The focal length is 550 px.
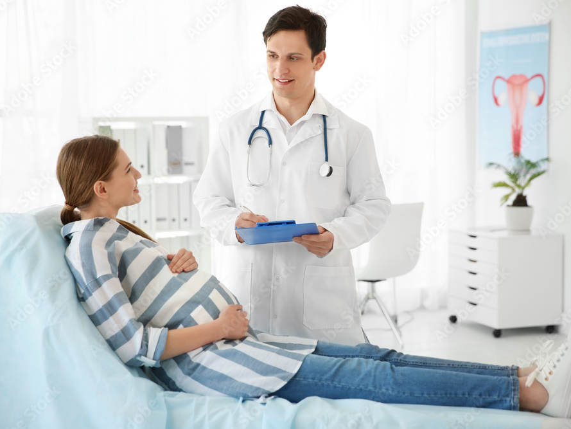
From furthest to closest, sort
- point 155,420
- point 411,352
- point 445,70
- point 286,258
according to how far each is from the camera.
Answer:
point 445,70 > point 411,352 > point 286,258 > point 155,420

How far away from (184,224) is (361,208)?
1.80 meters

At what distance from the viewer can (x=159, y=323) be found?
1531mm

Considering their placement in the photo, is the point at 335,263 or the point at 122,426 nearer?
the point at 122,426

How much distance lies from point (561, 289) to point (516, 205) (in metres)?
0.62

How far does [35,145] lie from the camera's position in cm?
339

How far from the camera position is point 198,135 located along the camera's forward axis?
11.1 feet

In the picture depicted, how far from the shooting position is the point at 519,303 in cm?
357

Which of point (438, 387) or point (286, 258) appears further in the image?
point (286, 258)

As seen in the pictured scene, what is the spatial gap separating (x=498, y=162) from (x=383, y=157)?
0.91m

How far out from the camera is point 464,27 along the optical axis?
4.28 metres

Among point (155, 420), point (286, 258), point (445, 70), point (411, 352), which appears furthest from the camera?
point (445, 70)

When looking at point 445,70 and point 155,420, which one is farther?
point 445,70

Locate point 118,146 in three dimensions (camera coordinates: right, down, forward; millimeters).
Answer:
(-503, -205, 1646)

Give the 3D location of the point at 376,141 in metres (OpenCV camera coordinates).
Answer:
(0.70, -0.55, 4.15)

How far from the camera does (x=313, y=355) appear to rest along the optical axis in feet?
4.84

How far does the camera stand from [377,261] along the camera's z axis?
331 centimetres

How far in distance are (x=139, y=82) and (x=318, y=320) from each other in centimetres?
245

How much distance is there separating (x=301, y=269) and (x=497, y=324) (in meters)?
2.25

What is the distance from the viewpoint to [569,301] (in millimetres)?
3661

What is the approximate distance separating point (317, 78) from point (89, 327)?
306 cm

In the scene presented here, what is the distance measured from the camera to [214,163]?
76.7 inches

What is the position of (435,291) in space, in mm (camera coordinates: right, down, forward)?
(1185, 610, 4311)
